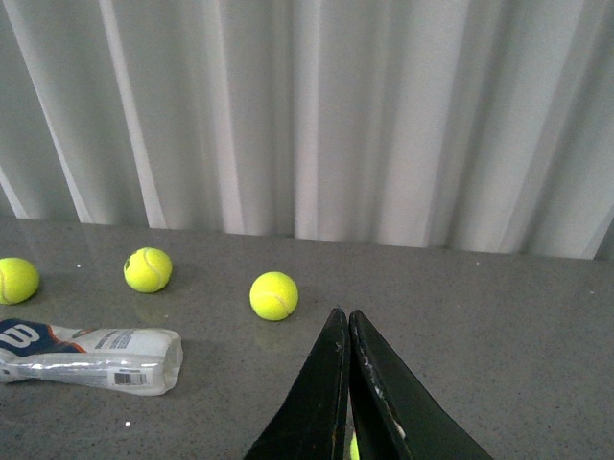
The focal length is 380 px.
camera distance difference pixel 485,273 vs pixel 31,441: 10.5 inches
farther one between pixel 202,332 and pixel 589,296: pixel 589,296
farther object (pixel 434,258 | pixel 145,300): pixel 434,258
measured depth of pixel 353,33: 21.3 inches
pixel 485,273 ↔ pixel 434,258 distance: 3.5 inches
